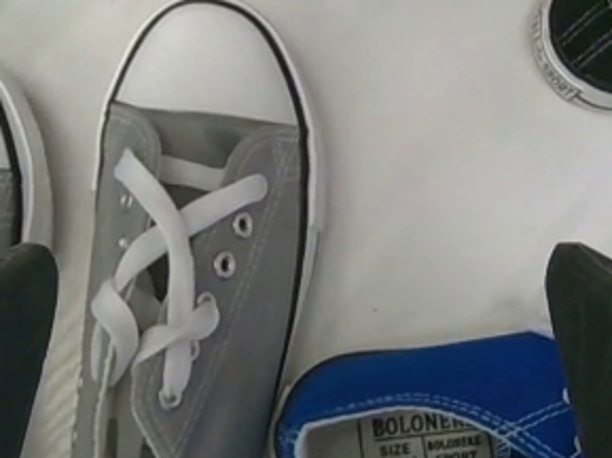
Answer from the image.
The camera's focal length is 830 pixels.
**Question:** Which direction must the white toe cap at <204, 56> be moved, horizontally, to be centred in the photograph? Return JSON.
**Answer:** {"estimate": "right"}

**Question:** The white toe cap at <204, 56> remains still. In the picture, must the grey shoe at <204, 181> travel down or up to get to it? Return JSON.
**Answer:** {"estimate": "up"}

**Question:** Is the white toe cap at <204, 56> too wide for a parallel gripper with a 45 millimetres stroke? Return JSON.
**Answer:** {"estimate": true}

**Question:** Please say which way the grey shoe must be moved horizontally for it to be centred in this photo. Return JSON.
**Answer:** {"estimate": "right"}

